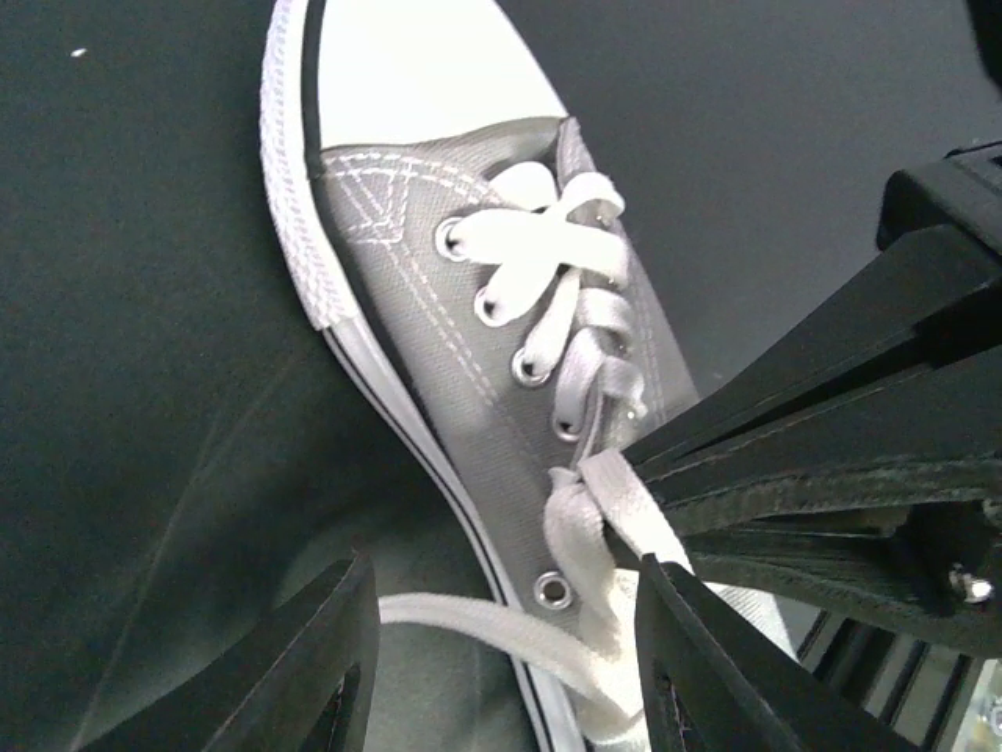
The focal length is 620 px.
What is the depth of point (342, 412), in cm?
15.5
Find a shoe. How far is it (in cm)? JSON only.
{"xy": [472, 281], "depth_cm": 13.0}
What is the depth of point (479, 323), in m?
0.131
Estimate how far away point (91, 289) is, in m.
0.130
